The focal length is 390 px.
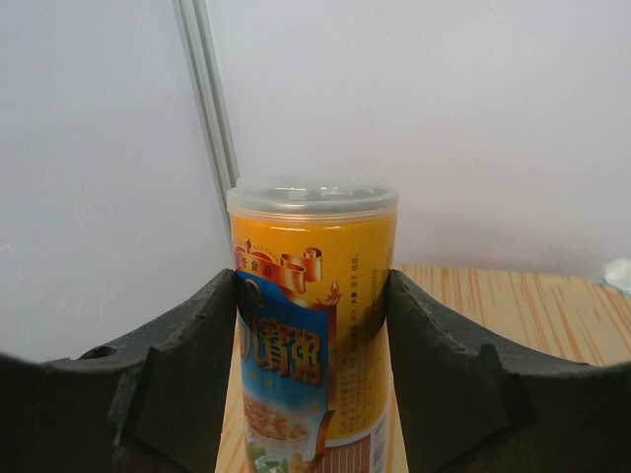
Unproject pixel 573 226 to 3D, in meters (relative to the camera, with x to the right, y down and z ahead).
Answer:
(0.259, -0.010, 0.388)

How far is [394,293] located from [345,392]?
0.045 m

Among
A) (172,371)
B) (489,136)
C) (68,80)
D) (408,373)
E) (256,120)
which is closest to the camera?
(172,371)

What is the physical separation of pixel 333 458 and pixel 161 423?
0.103 metres

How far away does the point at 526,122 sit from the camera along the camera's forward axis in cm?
36.9

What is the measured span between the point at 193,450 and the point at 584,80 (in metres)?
0.399

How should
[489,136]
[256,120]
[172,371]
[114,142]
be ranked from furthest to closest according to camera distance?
[256,120], [114,142], [489,136], [172,371]

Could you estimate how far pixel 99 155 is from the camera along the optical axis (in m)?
0.482

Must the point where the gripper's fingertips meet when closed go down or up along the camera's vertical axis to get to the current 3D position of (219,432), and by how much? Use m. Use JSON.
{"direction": "down", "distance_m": 0.039}

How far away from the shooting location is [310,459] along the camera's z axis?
0.486 feet

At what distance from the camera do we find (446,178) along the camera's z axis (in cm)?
44.1

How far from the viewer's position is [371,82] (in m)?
0.438

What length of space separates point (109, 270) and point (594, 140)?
587 millimetres

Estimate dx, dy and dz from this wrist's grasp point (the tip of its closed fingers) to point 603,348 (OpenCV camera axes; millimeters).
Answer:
(186, 56, 96)

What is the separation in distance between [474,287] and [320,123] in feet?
0.970

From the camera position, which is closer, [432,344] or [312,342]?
[432,344]

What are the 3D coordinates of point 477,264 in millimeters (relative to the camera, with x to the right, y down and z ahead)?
(194, 35, 469)

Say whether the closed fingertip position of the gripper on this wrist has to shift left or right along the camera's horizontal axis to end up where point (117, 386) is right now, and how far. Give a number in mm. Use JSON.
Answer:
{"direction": "left", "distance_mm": 26}

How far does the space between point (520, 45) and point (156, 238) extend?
1.705ft

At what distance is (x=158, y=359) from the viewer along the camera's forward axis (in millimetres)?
68

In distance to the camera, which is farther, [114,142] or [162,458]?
[114,142]

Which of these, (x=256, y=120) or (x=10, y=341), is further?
(x=256, y=120)

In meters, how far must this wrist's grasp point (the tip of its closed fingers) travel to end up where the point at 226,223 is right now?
0.567

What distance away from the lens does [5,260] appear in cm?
42.7

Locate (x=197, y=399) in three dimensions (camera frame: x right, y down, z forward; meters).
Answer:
(-0.028, 0.038, 0.088)

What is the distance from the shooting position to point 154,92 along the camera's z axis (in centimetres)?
51.9

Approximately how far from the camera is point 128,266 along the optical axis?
554 millimetres
